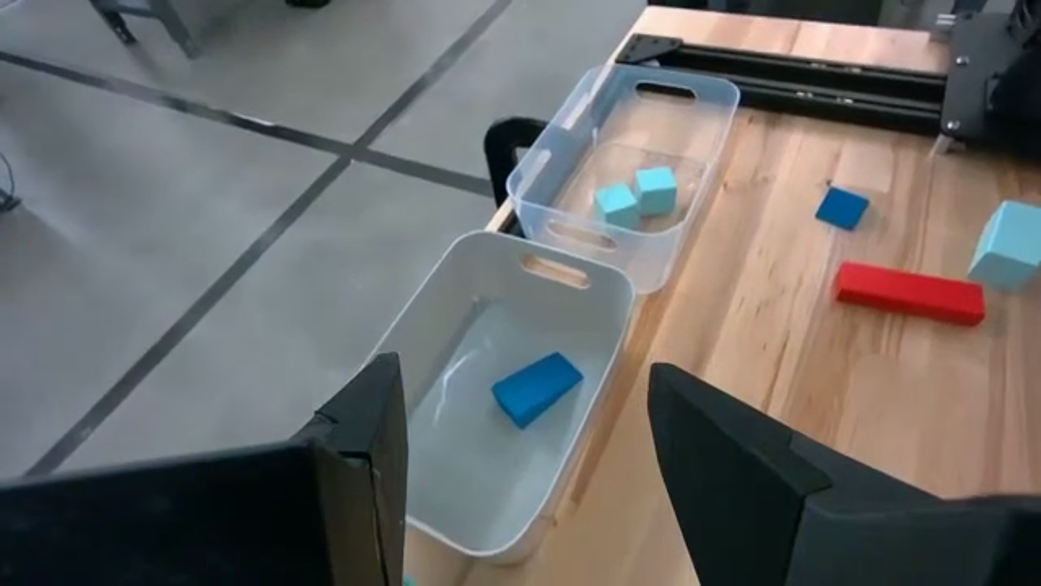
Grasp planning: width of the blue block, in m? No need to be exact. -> Best guess: 0.03 metres.
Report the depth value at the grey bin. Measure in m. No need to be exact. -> Looks like 0.40 metres.
